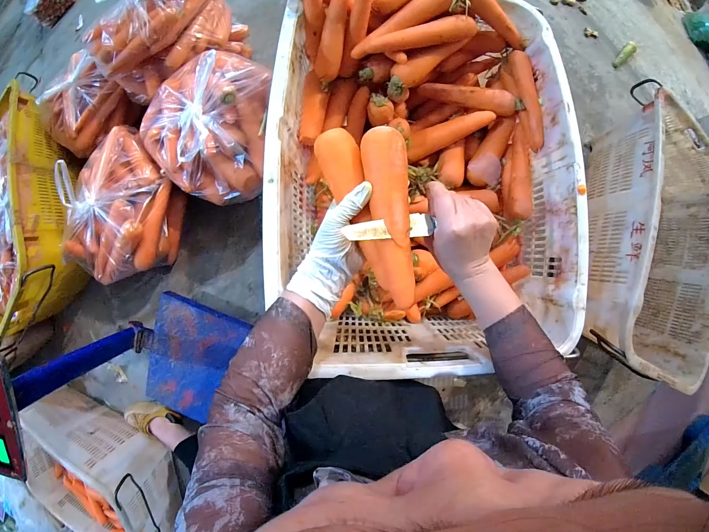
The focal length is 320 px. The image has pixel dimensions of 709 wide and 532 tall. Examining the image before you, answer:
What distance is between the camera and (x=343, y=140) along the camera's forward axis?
36.4cm

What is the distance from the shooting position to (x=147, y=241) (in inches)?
22.17

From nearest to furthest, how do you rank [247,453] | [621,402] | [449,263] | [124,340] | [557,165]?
[247,453] < [449,263] < [557,165] < [124,340] < [621,402]

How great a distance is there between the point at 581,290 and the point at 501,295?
0.174 m

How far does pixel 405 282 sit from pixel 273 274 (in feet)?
0.545

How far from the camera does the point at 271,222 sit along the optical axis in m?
0.397

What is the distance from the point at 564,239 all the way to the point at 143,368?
1.062 meters

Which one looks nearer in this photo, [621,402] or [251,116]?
[251,116]

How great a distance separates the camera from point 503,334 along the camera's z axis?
1.184ft

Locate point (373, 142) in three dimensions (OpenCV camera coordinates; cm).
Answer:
(2.0, -13.7, 33.9)

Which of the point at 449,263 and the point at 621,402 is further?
the point at 621,402

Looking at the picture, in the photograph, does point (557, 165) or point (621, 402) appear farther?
point (621, 402)

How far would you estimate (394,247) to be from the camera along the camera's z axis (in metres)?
0.339

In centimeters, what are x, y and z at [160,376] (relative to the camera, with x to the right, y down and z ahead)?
(-48.7, 26.6, 66.4)

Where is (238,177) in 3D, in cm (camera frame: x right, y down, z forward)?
(-22.3, -17.2, 57.5)

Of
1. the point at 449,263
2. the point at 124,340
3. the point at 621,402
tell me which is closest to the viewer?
the point at 449,263

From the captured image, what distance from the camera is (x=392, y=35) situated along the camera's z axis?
15.93 inches

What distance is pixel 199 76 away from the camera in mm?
474

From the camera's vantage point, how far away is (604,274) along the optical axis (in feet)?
1.745

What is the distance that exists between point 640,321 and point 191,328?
126.1 centimetres

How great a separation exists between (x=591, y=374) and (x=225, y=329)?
41.11 inches

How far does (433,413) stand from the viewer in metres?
0.375

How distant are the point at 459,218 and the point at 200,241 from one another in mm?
645
